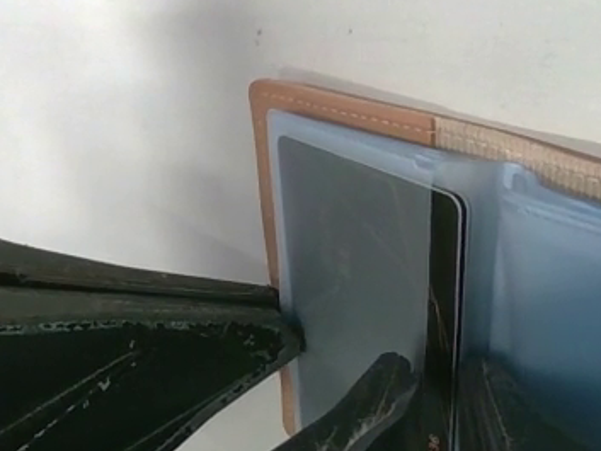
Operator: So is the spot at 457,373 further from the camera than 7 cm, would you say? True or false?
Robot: True
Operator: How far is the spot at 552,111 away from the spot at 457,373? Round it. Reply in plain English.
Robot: Roughly 6 cm.
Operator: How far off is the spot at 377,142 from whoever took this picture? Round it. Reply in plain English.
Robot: About 15 cm from the camera.
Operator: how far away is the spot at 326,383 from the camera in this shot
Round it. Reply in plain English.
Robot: 19 cm.
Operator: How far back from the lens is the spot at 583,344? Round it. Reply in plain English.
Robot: I'd estimate 12 cm.
